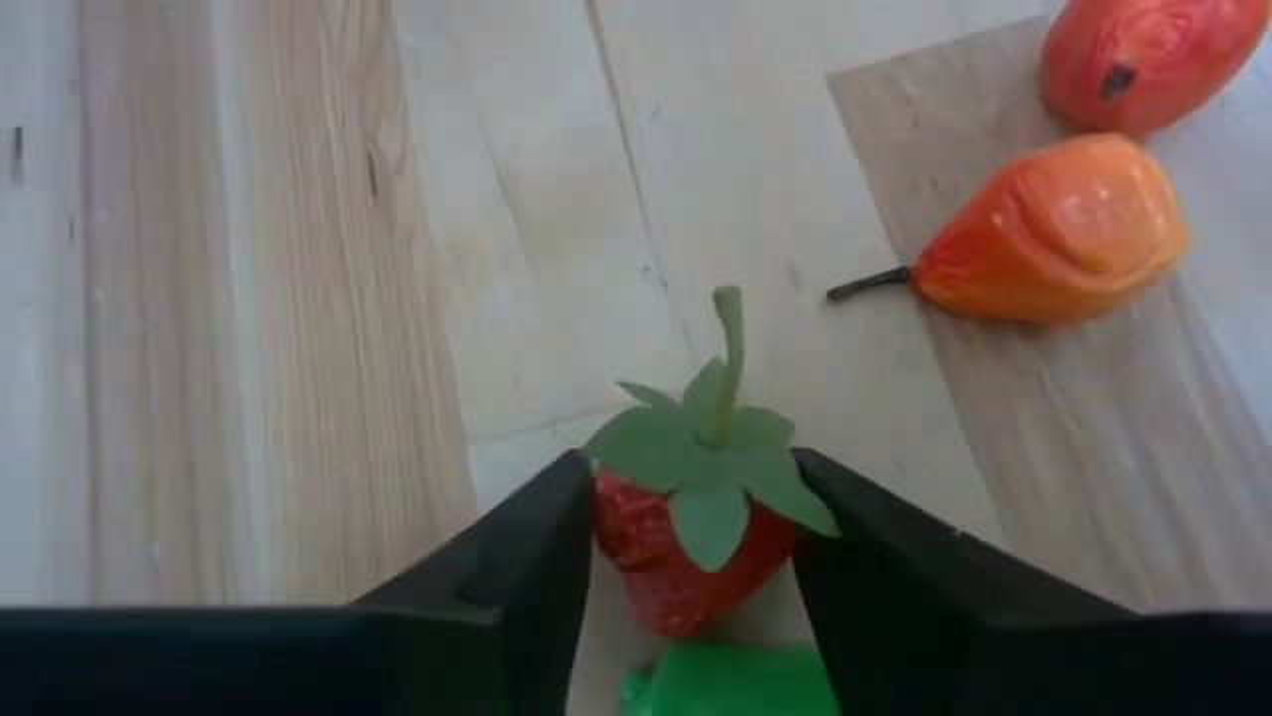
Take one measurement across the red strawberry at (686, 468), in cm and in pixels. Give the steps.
Real size ≈ 3.2 cm
Opposite edges: (596, 507), (791, 425)
Size in pixels = √((791 - 596)² + (507 - 425)²) = 212 px
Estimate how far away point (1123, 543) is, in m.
0.105
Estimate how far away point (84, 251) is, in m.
0.141
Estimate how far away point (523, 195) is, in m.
0.133
